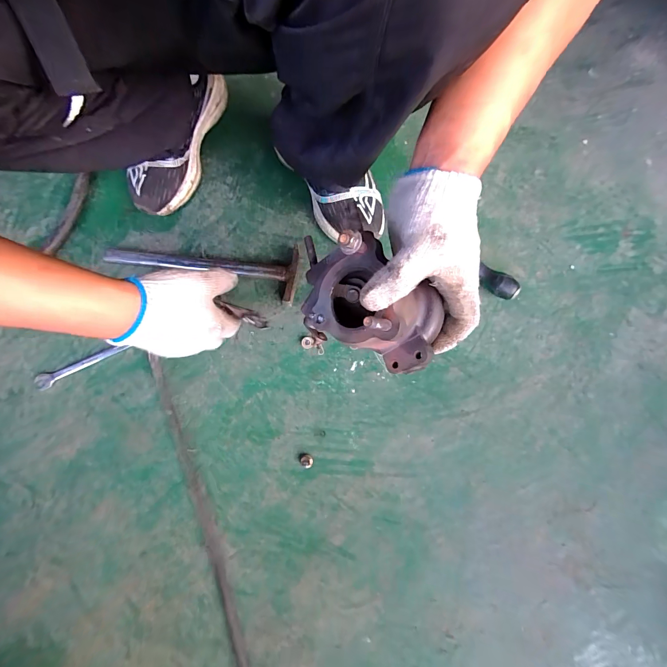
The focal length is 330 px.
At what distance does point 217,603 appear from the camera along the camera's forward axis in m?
0.407

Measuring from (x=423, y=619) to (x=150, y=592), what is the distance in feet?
1.127

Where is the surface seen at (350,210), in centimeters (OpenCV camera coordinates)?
(2.6, -18.8, 50.3)

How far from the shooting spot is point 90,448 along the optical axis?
0.459 meters

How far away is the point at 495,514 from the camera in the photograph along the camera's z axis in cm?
44.2

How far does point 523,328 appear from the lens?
1.658 ft

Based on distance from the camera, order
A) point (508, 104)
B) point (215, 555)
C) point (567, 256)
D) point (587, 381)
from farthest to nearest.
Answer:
1. point (567, 256)
2. point (587, 381)
3. point (215, 555)
4. point (508, 104)

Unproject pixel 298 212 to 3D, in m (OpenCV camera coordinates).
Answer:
(-0.059, -0.207, 0.560)

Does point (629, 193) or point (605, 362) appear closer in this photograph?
point (605, 362)

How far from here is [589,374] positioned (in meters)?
0.485

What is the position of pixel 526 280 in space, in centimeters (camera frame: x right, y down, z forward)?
(31.2, -8.5, 53.0)

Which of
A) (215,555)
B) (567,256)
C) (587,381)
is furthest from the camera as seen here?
(567,256)

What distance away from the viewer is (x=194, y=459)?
0.451 m

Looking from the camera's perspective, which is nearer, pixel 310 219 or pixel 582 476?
pixel 582 476

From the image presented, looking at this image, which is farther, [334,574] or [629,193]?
[629,193]

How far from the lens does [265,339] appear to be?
0.502 metres

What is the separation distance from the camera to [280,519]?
43.6 centimetres

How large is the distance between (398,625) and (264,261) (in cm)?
52.8

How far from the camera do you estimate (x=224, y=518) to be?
1.414 feet

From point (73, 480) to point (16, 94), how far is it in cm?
44.8

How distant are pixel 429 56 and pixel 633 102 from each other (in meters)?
0.727

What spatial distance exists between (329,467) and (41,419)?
0.419m

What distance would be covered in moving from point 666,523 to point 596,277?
360 millimetres
